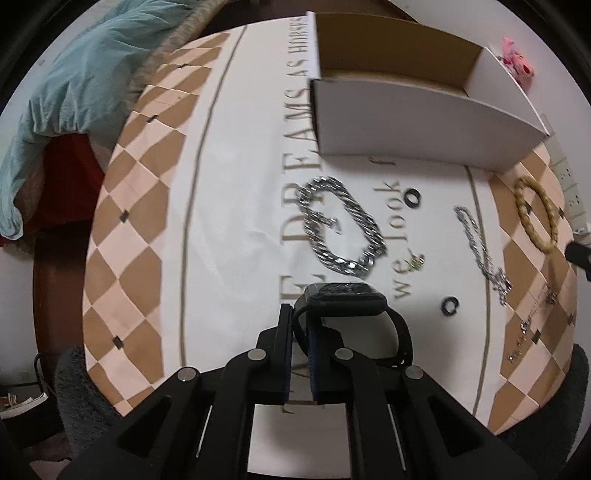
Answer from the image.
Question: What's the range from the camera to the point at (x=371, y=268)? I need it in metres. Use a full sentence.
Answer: In camera coordinates, the point at (x=371, y=268) has a depth of 0.135 metres.

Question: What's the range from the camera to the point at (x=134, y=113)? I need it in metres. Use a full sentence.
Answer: In camera coordinates, the point at (x=134, y=113) has a depth of 0.202 metres.

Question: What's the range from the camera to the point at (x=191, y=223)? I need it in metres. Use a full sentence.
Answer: In camera coordinates, the point at (x=191, y=223) has a depth of 0.155 metres.

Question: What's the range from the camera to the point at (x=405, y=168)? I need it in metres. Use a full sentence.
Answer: In camera coordinates, the point at (x=405, y=168) has a depth of 0.145 metres.

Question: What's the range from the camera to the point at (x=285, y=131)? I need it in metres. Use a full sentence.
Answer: In camera coordinates, the point at (x=285, y=131) has a depth of 0.161 metres.

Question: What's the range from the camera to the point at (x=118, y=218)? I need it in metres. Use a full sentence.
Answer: In camera coordinates, the point at (x=118, y=218) has a depth of 0.168 metres.

